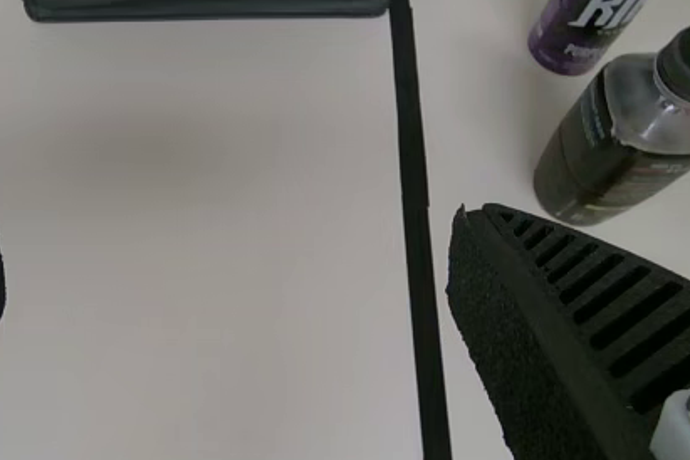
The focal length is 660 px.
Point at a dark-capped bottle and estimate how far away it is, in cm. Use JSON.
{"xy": [647, 120], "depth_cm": 35.6}
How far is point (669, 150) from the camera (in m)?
0.360
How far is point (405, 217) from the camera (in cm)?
46.7
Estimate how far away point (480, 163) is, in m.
0.486
